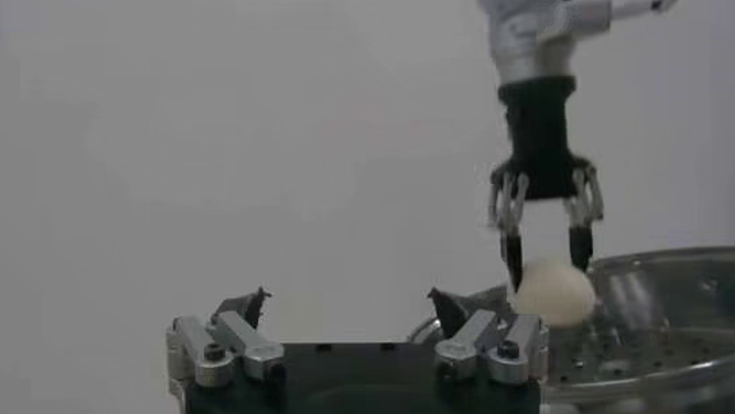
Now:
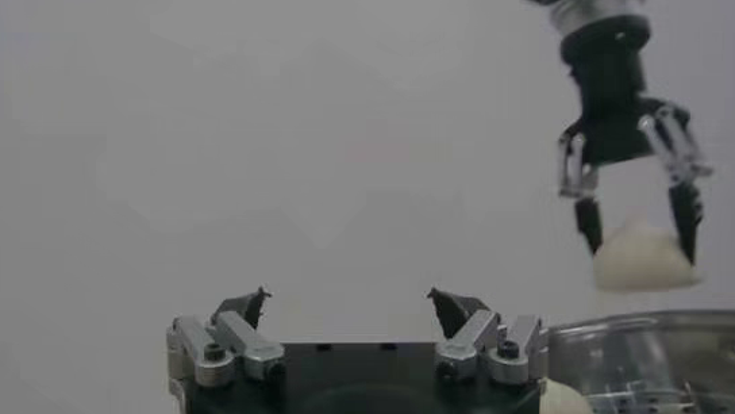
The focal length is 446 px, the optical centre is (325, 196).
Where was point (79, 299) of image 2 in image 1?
[78, 266]
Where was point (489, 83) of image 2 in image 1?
[479, 37]
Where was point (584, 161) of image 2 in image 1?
moved
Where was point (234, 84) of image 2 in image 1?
[221, 46]
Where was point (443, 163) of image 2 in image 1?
[434, 119]
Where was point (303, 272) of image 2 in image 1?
[298, 232]
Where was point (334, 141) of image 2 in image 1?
[324, 101]
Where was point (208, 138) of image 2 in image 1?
[198, 102]
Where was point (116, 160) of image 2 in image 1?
[107, 126]
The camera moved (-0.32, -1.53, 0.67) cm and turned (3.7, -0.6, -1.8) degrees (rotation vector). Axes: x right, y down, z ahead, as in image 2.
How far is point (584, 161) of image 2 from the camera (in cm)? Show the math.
In image 1: it moved, so can't triangulate
Depth ~ 36.7 cm
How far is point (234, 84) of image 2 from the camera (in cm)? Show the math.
In image 1: (221, 46)
Lens distortion: small
Without the rotation = (221, 46) rotated by (-3.7, 0.6, 1.8) degrees = (232, 75)
Parallax in y = 75 - 84 = -9 px, too small to triangulate
Depth ~ 61.2 cm
